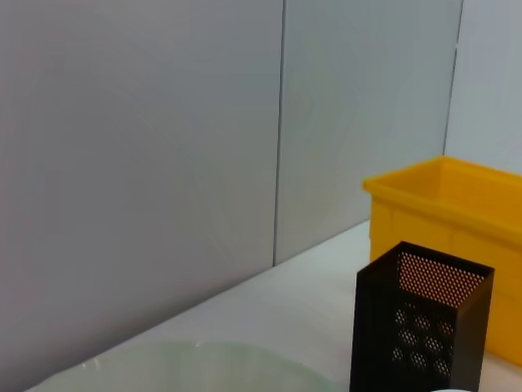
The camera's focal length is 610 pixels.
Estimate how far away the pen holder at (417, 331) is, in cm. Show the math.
True size ≈ 9.2 cm
Opposite edges: (354, 317), (487, 326)
Apparent size = √((487 - 354)² + (326 - 317)²) = 133 px
Depth = focal length · true size / apparent size = 610 · 9.2 / 133 = 42.2 cm
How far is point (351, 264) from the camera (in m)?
0.678
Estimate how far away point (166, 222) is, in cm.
53.4
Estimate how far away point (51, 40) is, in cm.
42.0
